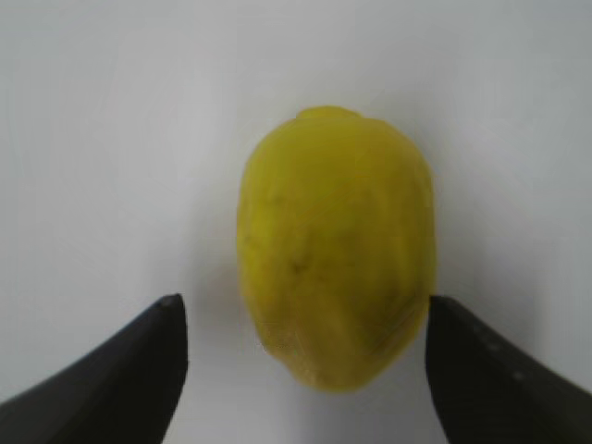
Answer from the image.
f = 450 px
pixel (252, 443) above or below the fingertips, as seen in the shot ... below
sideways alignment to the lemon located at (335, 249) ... 0.006m to the right
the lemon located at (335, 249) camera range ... 0.101m
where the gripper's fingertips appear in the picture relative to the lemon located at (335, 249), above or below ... below
